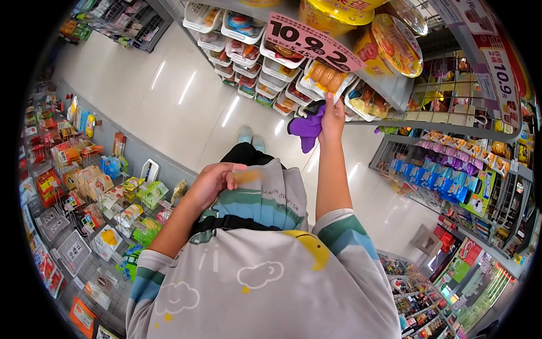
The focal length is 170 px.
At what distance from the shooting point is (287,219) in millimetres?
361

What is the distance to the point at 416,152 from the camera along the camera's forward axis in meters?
1.142

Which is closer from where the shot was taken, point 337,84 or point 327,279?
point 327,279

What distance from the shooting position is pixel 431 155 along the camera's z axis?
3.016 ft

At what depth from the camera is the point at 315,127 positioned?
1.420 feet

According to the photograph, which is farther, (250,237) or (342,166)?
(342,166)

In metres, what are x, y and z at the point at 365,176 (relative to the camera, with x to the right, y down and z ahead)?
(0.844, 0.066, 1.641)

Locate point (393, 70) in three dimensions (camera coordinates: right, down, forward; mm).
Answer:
(213, -194, 244)

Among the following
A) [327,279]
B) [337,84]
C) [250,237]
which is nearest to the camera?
[327,279]

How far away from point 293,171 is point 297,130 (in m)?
0.139

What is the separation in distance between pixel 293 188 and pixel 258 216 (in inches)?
6.16

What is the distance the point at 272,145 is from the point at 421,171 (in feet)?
3.778

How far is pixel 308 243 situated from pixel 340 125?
0.942 feet

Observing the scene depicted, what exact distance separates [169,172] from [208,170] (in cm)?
110.6

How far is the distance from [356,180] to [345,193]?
1.487 metres

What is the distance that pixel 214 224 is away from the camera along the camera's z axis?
0.995ft

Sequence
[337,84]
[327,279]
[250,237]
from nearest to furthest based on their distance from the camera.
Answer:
[327,279] < [250,237] < [337,84]

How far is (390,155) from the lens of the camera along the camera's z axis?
1413mm

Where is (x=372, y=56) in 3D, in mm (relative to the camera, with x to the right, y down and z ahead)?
(177, -227, 256)

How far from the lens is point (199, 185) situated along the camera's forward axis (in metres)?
0.331

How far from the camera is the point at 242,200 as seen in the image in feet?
1.173

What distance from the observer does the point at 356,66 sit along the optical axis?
0.291 meters
